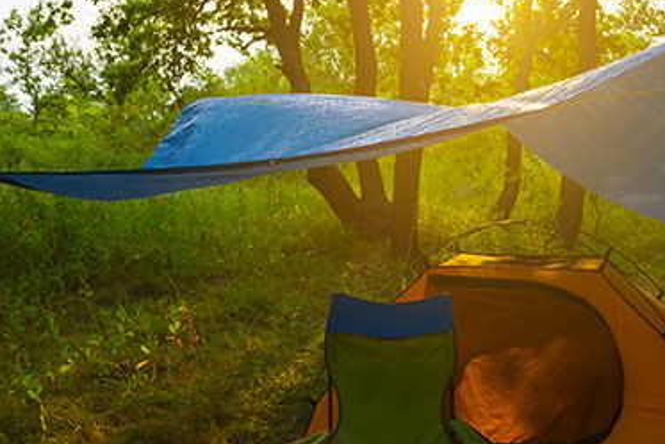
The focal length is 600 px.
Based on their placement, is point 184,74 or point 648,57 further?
point 184,74

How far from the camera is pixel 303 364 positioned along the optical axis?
195 inches

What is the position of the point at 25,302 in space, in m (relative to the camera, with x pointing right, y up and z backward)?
(-2.95, -0.76, -6.48)

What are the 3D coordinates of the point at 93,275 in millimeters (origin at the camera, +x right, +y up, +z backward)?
(-2555, -555, -7099)

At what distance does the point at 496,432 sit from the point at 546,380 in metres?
0.45

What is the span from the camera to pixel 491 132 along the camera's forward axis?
515 inches

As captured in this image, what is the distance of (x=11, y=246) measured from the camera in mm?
7511

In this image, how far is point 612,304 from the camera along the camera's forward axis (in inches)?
133

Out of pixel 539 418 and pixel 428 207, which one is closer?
pixel 539 418

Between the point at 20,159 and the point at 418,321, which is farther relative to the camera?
the point at 20,159

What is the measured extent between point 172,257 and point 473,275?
4.56 metres

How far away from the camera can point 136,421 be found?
4267 millimetres

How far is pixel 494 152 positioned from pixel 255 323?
336 inches

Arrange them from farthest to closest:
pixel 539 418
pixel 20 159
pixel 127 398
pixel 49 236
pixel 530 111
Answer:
pixel 20 159
pixel 49 236
pixel 127 398
pixel 539 418
pixel 530 111

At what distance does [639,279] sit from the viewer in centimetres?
616

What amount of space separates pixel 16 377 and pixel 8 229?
327 cm

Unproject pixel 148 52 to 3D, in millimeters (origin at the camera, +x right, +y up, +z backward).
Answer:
(-2537, 2412, -8789)

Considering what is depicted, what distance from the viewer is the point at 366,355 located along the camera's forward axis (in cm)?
320

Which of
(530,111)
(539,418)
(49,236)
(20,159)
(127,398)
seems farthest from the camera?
(20,159)

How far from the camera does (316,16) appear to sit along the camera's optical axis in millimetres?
20827

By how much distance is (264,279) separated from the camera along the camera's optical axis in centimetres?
698

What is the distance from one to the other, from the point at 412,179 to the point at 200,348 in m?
3.36

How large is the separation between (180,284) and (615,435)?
492cm
